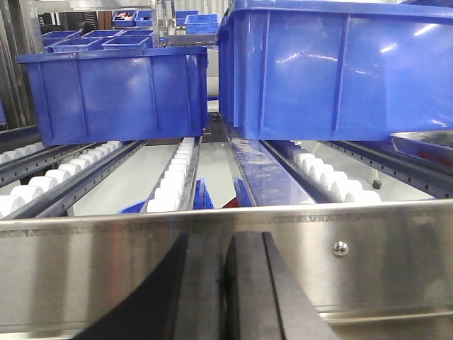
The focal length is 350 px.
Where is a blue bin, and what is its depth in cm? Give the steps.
Pixel: (120, 95)
Edges: (34, 100), (206, 90)
Apparent span = √((206 - 34)² + (100 - 90)²) = 172 px
Real span ≈ 32.5 cm
Distance from the camera = focal length · real span / apparent span = 350 · 32.5 / 172 = 66.1 cm
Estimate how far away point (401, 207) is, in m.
0.212
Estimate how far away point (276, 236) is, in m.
0.211
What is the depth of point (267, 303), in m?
0.076
